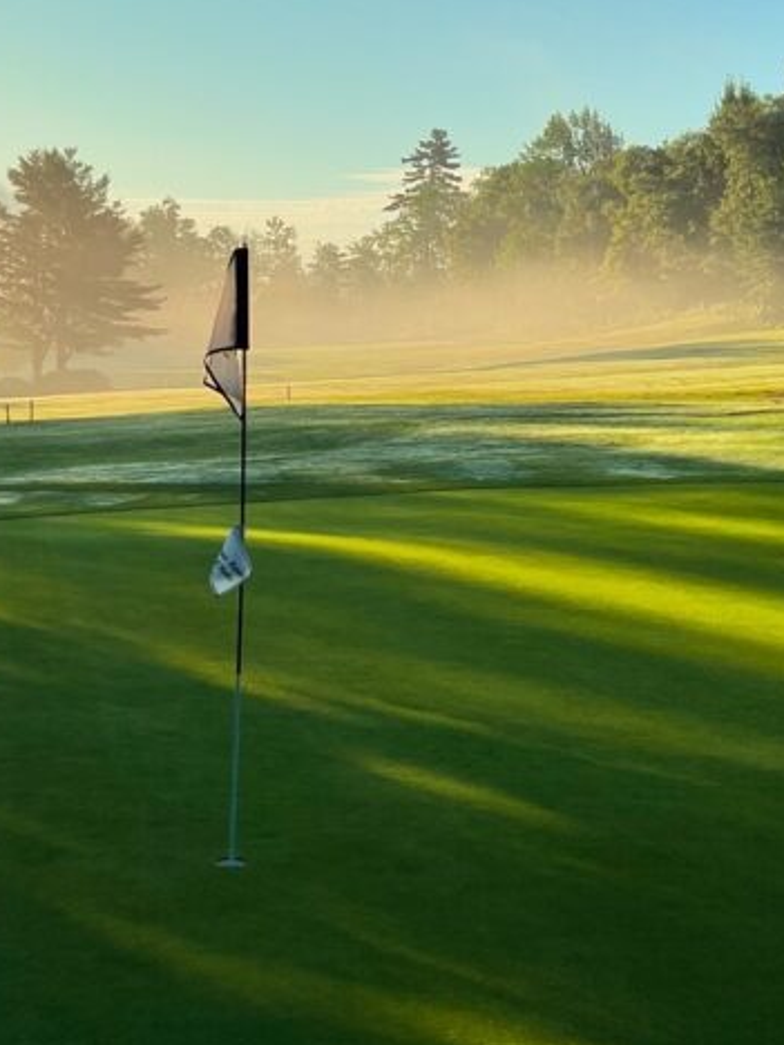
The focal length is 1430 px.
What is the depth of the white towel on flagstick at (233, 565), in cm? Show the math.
Edge pixels: (245, 535), (215, 595)
Physical size ≈ 34.3 cm
Apparent size = sqrt((245 - 215)^2 + (595 - 535)^2) = 67 px
Depth = focal length * physical size / apparent size = 1430 * 34.3 / 67 = 732.1 cm
